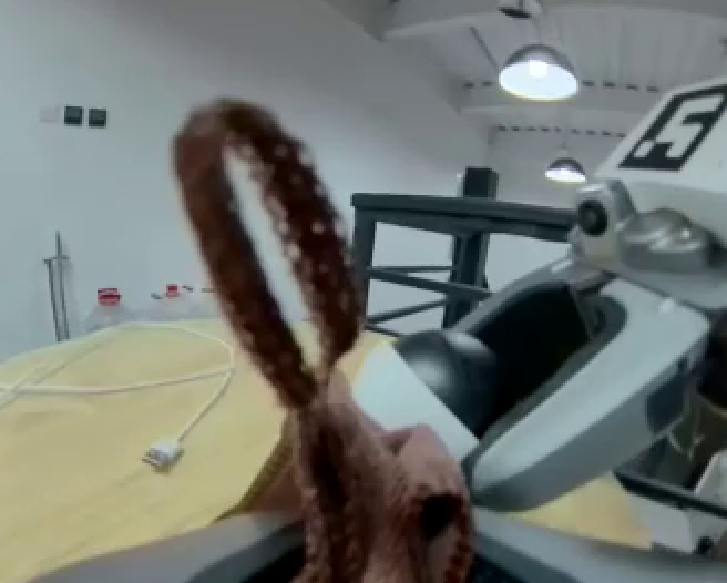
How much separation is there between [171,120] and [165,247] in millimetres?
664

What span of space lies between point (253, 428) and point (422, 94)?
3.89m

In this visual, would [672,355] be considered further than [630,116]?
No

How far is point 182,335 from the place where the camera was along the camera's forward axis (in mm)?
388

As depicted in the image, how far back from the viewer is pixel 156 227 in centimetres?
160.4

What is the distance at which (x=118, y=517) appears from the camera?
0.12m

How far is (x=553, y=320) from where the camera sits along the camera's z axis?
15.9cm

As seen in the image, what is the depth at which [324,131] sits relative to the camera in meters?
2.41

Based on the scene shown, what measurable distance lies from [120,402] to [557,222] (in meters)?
0.77

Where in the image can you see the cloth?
(371, 546)

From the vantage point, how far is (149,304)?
1.62 meters

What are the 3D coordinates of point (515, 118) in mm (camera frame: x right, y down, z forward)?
(2245, -2656, 4635)

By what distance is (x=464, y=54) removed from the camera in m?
3.22

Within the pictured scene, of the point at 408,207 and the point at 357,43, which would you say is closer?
the point at 408,207

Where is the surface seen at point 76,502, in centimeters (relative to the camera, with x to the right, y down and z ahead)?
(-15.2, 10.5, 12.3)

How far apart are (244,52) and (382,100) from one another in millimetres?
1405

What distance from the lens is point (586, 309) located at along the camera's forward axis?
14.3 centimetres

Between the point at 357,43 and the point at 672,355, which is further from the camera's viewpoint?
the point at 357,43
